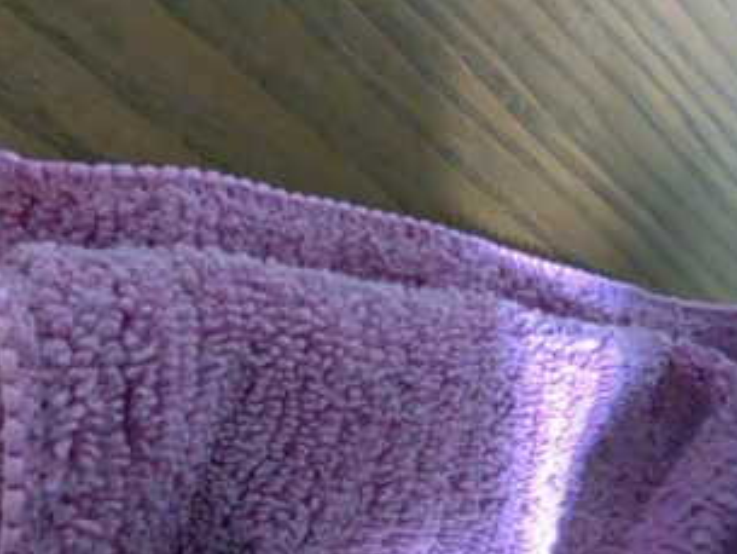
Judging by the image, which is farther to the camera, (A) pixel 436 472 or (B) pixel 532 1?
(B) pixel 532 1

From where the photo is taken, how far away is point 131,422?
0.079 meters

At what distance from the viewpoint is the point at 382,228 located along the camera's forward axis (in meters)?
0.112

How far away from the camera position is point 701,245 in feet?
0.591

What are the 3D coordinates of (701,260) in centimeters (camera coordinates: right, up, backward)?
(6.9, 0.3, -18.1)

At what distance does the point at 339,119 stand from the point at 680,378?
0.240ft

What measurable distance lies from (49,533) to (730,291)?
0.161m

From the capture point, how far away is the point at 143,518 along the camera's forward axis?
0.267ft

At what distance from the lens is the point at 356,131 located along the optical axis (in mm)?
116

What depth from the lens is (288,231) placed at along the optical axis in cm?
10.2

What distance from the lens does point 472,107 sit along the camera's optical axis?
0.432 feet

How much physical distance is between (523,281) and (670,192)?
5.6cm

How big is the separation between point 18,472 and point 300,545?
39mm

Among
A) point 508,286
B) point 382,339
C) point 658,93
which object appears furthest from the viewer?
point 658,93

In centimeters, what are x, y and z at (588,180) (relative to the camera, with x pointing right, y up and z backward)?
(3.9, 1.7, -15.3)

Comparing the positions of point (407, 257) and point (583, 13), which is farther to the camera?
point (583, 13)

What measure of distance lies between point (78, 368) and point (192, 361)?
0.042 feet

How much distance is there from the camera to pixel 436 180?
0.128 meters

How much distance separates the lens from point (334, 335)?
95 mm

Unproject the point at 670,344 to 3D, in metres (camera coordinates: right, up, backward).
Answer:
(0.050, -0.012, -0.141)

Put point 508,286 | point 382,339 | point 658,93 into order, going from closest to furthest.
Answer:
point 382,339 → point 508,286 → point 658,93

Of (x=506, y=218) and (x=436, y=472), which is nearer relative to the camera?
(x=436, y=472)

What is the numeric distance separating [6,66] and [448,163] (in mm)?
69
